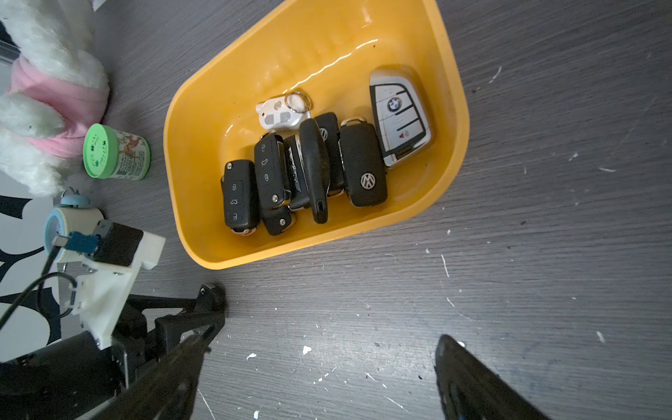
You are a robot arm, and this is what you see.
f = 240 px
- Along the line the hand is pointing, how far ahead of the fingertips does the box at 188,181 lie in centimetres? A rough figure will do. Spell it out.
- sixteen centimetres
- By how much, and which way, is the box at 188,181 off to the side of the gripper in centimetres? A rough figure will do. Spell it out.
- fourteen centimetres to the left
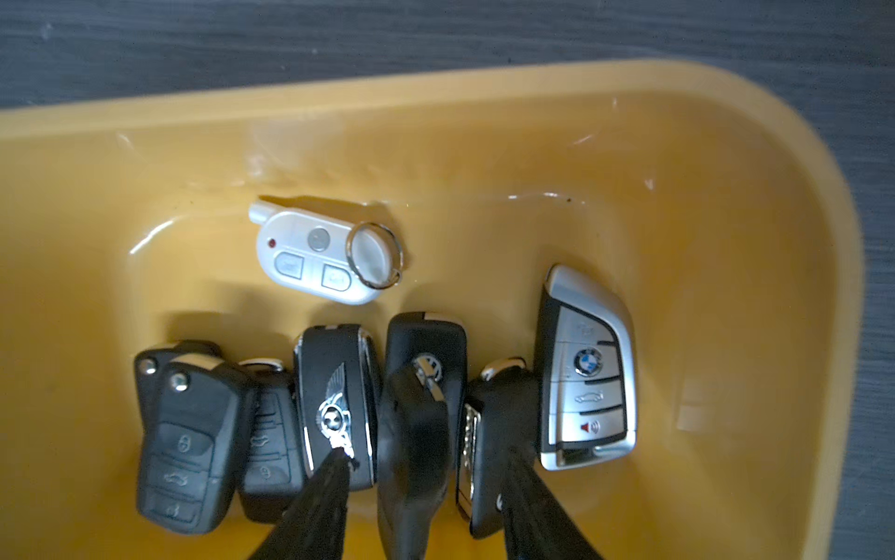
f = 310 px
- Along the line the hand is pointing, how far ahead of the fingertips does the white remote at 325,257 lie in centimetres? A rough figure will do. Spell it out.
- five centimetres
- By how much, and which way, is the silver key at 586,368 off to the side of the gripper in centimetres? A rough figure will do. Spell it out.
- six centimetres to the right
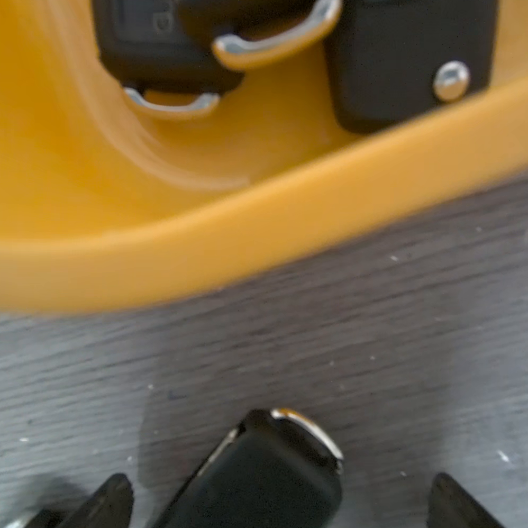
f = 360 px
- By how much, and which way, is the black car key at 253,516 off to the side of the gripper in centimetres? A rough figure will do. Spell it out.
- one centimetre to the left
